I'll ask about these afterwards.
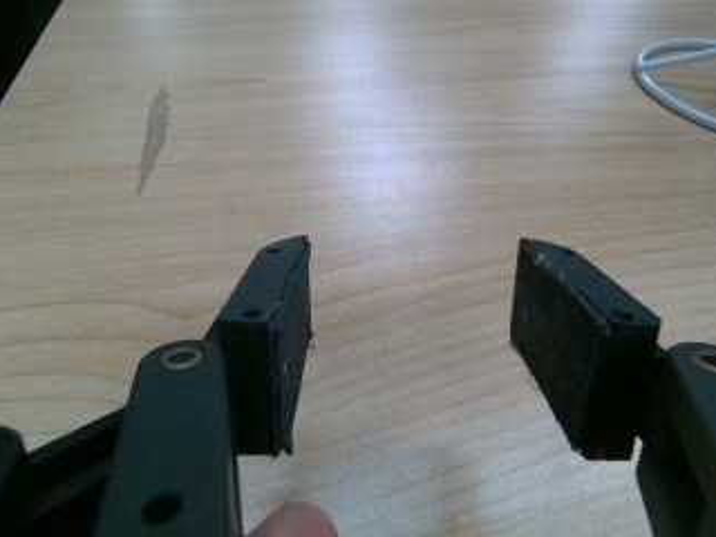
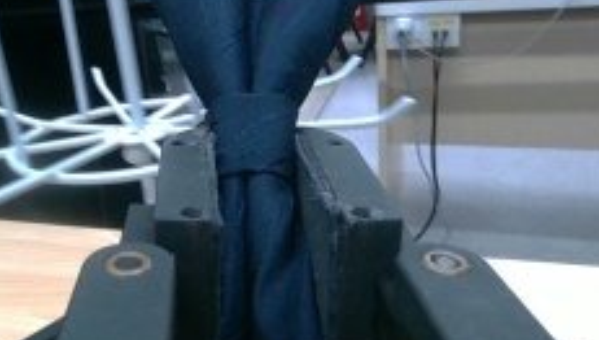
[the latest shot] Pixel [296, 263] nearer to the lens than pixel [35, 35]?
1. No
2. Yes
2
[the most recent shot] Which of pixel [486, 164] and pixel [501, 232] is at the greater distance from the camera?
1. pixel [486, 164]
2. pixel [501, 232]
1
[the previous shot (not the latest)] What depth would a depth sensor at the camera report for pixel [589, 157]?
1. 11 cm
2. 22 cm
2
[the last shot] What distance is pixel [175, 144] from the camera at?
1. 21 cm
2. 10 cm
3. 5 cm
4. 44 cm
2
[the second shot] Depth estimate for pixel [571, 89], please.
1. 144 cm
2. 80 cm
1
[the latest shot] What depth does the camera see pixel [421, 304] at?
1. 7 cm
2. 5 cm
1
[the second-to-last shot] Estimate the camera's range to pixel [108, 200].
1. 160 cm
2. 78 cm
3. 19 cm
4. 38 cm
3
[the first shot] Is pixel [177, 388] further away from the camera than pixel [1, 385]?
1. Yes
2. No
2
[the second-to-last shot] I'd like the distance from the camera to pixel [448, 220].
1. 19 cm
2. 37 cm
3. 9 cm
1
